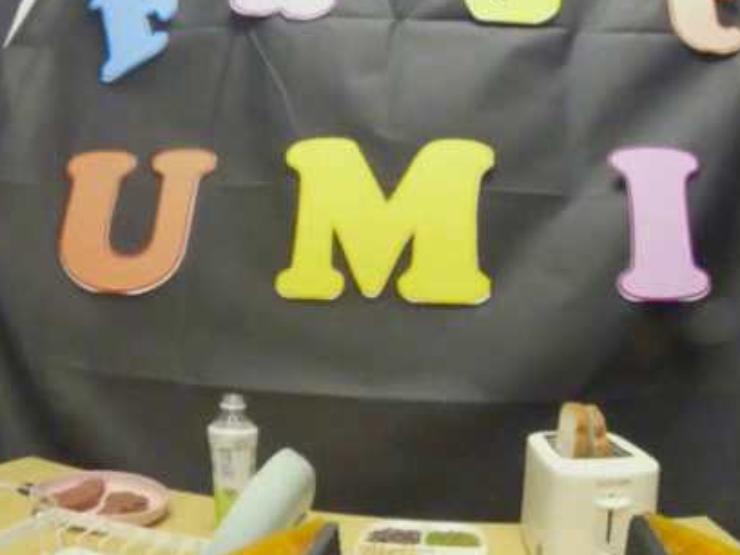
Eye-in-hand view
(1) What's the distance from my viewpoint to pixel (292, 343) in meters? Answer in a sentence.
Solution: That's 0.931m.
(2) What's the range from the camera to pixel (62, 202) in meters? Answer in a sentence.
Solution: It's 1.020m away.
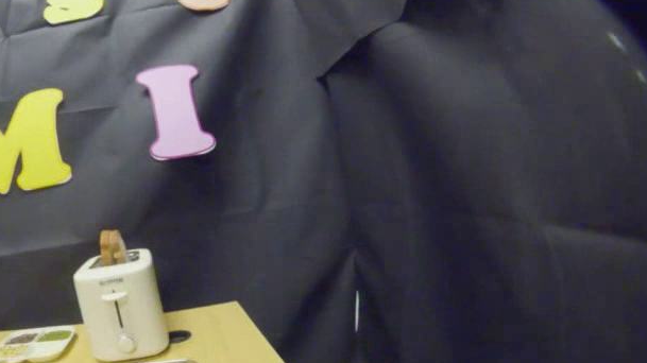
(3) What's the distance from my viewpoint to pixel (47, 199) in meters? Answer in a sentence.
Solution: That's 0.597m.
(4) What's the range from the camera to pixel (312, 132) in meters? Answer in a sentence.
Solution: It's 0.890m away.
